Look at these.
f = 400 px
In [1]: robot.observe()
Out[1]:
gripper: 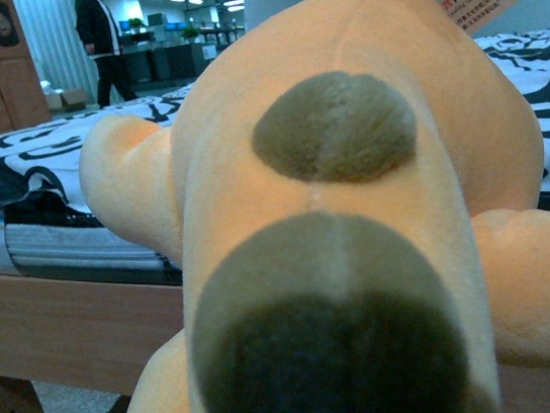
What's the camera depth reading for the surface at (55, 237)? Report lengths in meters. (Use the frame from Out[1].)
0.414 m

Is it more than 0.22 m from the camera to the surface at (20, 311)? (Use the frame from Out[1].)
yep

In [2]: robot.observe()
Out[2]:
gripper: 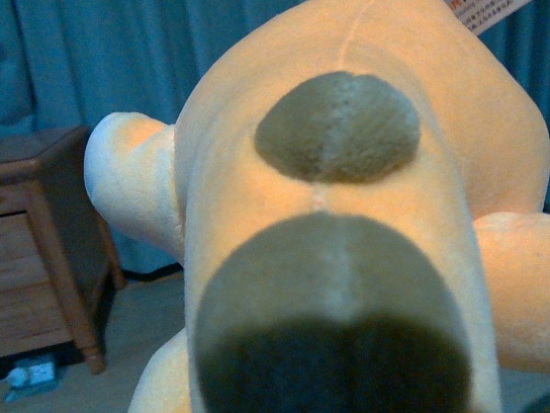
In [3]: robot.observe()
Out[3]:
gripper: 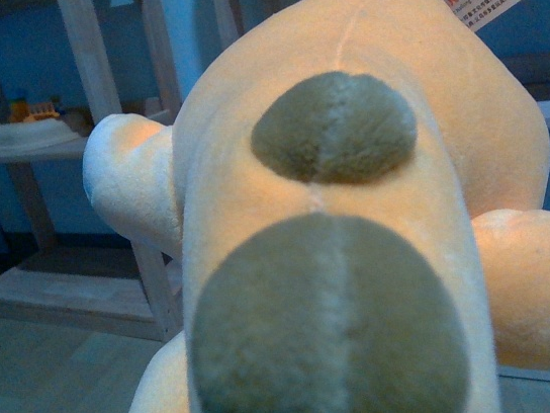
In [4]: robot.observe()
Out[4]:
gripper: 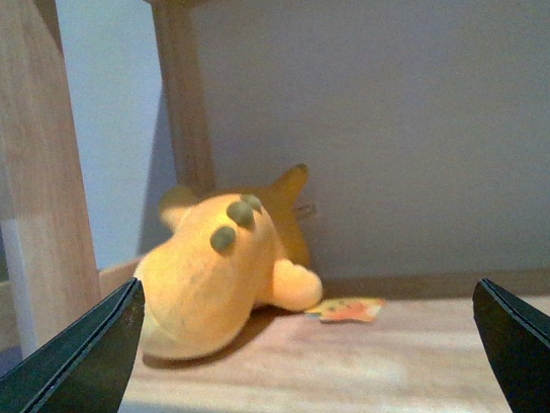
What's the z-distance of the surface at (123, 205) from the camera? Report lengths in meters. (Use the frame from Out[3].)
0.122 m

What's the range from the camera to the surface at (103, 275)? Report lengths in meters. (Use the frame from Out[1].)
0.417 m

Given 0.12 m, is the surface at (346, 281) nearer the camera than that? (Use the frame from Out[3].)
yep

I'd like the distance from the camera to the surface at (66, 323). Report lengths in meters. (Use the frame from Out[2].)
0.810 m

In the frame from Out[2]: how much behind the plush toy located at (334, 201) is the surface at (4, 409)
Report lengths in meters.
0.738 m

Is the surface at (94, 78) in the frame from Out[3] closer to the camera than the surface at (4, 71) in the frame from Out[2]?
yep

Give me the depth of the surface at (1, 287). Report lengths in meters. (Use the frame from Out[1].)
0.459 m

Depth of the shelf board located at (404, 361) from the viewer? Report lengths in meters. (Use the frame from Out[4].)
0.271 m

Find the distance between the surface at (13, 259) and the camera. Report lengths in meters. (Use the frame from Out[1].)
0.440 m

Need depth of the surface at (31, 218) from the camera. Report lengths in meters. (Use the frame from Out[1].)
0.421 m

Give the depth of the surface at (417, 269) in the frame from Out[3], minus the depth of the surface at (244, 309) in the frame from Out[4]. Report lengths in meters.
-0.255 m

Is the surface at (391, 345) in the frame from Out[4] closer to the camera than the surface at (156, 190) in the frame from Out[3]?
nope

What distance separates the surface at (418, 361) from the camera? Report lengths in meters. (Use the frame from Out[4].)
0.268 m

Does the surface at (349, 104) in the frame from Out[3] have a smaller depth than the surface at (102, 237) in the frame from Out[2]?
yep

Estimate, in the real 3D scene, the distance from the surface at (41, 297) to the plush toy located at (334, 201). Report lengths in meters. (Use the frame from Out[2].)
0.869 m

